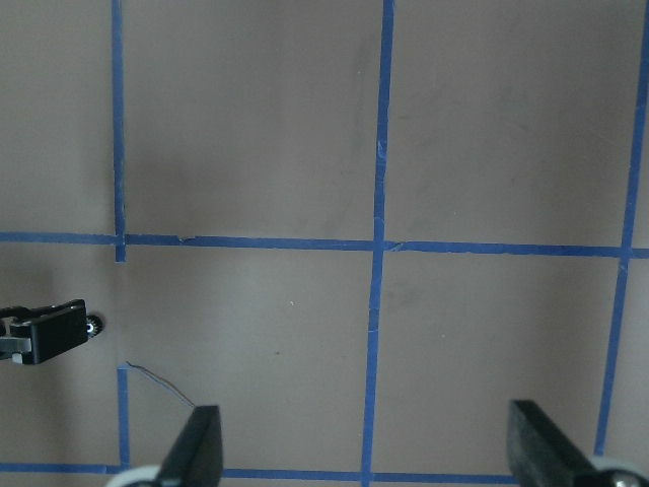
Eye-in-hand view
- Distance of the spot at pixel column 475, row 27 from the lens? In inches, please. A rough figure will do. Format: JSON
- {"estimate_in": 17}
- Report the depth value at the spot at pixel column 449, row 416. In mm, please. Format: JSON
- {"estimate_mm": 476}
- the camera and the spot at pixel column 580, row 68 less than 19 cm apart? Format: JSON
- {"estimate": false}
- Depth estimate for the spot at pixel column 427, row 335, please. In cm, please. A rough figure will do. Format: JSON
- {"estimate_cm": 46}
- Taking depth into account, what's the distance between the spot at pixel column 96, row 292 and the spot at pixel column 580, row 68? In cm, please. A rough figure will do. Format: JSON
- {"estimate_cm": 50}
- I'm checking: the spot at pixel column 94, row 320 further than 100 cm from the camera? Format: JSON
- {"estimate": false}
